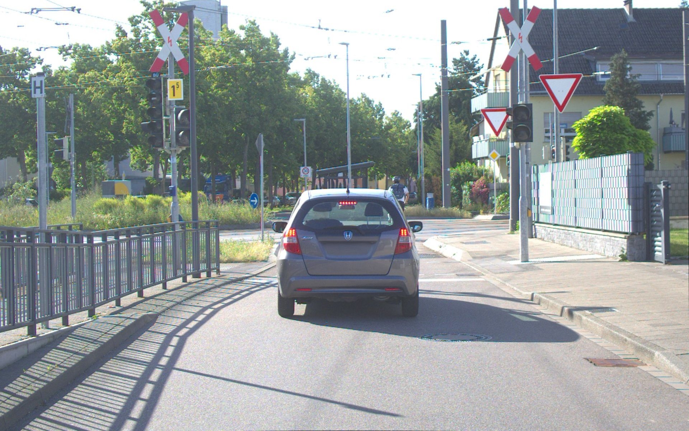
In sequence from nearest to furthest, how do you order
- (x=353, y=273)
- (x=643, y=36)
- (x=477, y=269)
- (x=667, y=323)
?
(x=667, y=323), (x=353, y=273), (x=477, y=269), (x=643, y=36)

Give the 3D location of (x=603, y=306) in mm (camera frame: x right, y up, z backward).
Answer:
(3148, -1145, -14806)

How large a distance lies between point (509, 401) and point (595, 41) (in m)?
63.1

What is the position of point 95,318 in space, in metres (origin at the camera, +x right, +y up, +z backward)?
(-2.81, -1.21, -13.99)

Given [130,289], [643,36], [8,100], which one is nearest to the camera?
[130,289]

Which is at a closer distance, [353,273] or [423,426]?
[423,426]

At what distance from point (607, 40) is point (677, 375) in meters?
61.8

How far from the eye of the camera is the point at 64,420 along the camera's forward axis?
26.8 feet

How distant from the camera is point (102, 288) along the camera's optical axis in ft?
46.0

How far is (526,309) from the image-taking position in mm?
15810

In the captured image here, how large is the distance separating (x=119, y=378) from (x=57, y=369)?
56 centimetres

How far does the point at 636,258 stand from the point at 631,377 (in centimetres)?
1209

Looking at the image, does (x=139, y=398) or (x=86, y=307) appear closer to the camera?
(x=139, y=398)

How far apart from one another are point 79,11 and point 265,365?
18.9 metres

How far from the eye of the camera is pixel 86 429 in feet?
25.9

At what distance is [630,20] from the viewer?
71355 mm

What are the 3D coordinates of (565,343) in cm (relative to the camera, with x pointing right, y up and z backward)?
(225, -133, -1243)

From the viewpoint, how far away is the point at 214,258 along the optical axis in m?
20.9

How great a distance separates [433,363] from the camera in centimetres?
1093

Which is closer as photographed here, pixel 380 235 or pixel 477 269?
pixel 380 235

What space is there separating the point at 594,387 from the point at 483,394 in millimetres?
1033

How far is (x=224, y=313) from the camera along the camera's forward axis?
15006 millimetres

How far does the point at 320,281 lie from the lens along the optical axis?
13.6 metres
